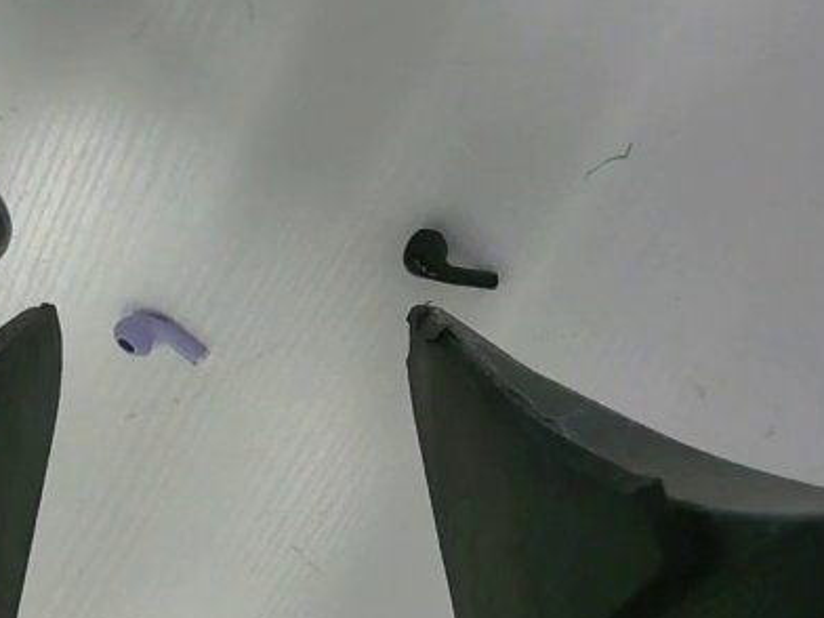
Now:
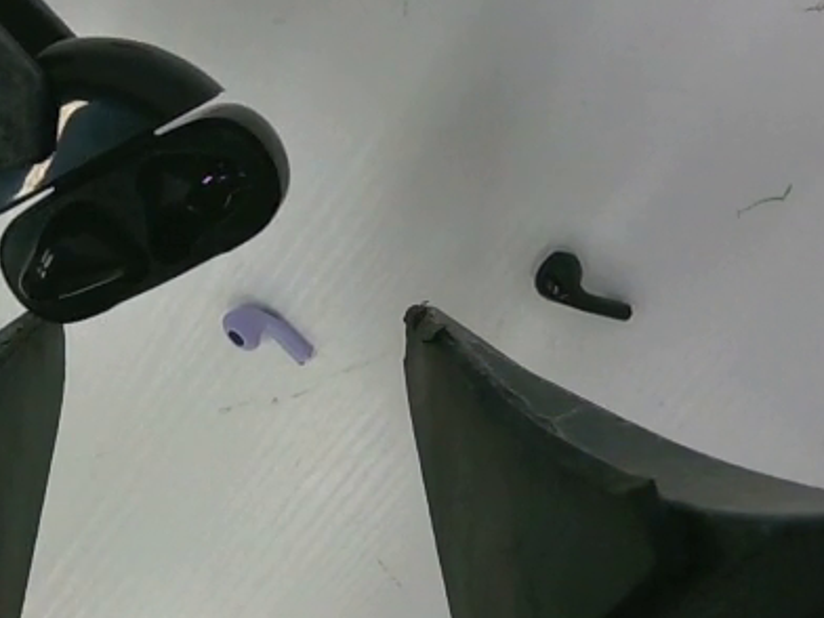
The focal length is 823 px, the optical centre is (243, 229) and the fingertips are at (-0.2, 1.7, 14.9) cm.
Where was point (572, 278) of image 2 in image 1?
[438, 254]
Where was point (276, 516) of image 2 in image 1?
[191, 514]
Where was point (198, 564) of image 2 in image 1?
[123, 569]
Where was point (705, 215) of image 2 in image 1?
[555, 180]
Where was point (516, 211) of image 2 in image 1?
[379, 194]
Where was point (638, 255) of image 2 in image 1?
[498, 225]
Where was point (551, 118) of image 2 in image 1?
[401, 102]
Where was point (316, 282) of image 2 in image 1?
[200, 283]
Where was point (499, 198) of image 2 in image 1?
[361, 184]
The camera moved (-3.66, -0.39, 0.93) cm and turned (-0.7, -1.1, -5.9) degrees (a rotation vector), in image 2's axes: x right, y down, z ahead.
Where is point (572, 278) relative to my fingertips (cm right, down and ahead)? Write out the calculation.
Match in image 1: (438, 254)
Lens distortion: small
Without the rotation = (438, 254) rotated by (0.7, 1.1, 5.9) degrees = (452, 265)
Disparity in x = 452 - 572 = -120 px
Pixels from centre = 452 - 243 = 209 px
Depth = (focal length * move right - pixels from centre * move ahead) / disparity = (823 * (-3.66) - 209 * 0.93) / (-120) = (-3012.18 - 194.37) / (-120) = -3206.55 / (-120) = 26.7 cm
Right of the camera = (x - centre x) * depth / focal length = (572 - 243) * 26.7 / 823 = 10.7 cm
Down from the camera = (y - centre y) * depth / focal length = (278 - 229) * 26.7 / 823 = 1.6 cm
From the fingertips = (right, down, depth) - fingertips = (10.7, 1.6, 26.7) - (-0.2, 1.7, 14.9) = (10.9, -0.1, 11.8) cm
Between the fingers? no
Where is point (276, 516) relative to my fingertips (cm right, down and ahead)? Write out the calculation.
Match in image 1: (191, 514)
Lens distortion: small
Without the rotation = (191, 514) rotated by (0.7, 1.1, 5.9) degrees = (179, 496)
Disparity in x = 179 - 276 = -97 px
Pixels from centre = 179 - 243 = -64 px
Depth = (focal length * move right - pixels from centre * move ahead) / disparity = (823 * (-3.66) - (-64) * 0.93) / (-97) = (-3012.18 - (-59.52)) / (-97) = -2952.66 / (-97) = 30.4 cm
Right of the camera = (x - centre x) * depth / focal length = (276 - 243) * 30.4 / 823 = 1.2 cm
Down from the camera = (y - centre y) * depth / focal length = (516 - 229) * 30.4 / 823 = 10.6 cm
From the fingertips = (right, down, depth) - fingertips = (1.2, 10.6, 30.4) - (-0.2, 1.7, 14.9) = (1.4, 8.9, 15.5) cm
Between the fingers? no
